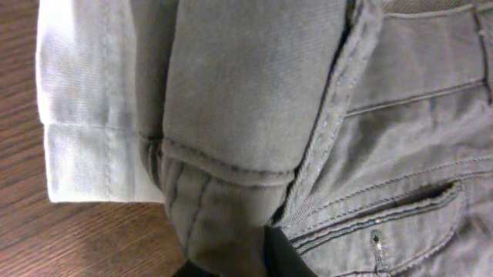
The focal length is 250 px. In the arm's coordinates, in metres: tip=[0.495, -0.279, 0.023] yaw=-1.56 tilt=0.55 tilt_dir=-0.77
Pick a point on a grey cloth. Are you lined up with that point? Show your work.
Grey cloth: pixel (390, 161)
Where the gripper would land: (218, 204)
Error right in the image ~ 0.122 m
Error up in the image ~ 0.016 m
Image right, in the arm's axes = (cos(yaw), sin(yaw)) = (cos(-1.56), sin(-1.56)) = (0.011, -1.000)
Image up, in the arm's axes = (-sin(yaw), cos(yaw)) = (1.000, 0.011)
Move = error right * image right + error up * image up = 0.122 * (0.011, -1.000) + 0.016 * (1.000, 0.011) = (0.017, -0.122) m
New position = tip + move = (0.495, -0.279) + (0.017, -0.122) = (0.512, -0.401) m
Length of the move = sqrt(0.017**2 + (-0.122)**2) = 0.123 m
Lined up (within 0.02 m)? 0.123 >= 0.02, so no
